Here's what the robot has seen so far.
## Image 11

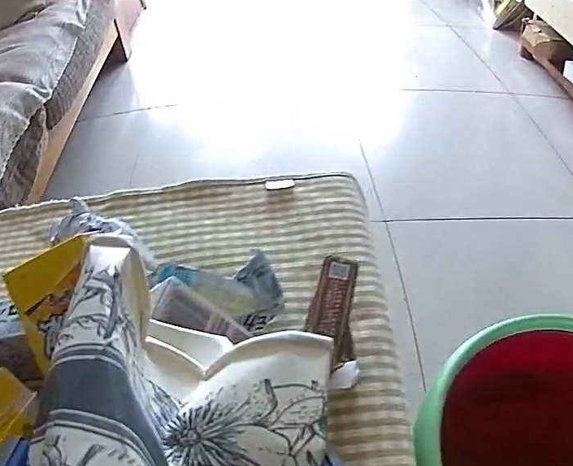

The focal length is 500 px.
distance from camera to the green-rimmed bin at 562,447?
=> 0.42 metres or so.
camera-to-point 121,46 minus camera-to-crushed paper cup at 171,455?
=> Approximately 1.67 metres.
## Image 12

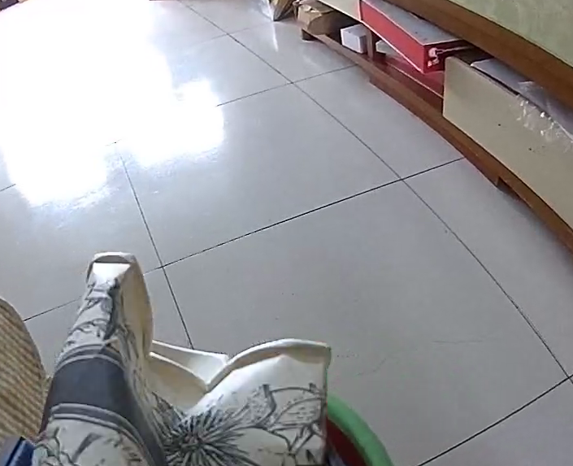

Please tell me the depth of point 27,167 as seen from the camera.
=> I'd estimate 1.43 metres.
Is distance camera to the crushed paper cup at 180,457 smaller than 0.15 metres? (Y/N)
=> Y
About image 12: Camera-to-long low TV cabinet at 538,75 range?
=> Roughly 0.84 metres.
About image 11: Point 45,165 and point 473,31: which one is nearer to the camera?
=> That would be point 45,165.
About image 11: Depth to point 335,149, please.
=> I'd estimate 1.29 metres.
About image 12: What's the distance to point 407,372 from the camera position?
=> Roughly 0.81 metres from the viewpoint.
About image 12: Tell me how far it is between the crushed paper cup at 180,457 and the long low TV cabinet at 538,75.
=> ~0.98 metres
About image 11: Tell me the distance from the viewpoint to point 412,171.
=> I'd say 1.21 metres.
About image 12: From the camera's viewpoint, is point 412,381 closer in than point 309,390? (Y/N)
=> N
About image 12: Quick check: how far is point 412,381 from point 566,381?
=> I get 0.30 metres.
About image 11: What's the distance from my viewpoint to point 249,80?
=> About 1.60 metres from the camera.
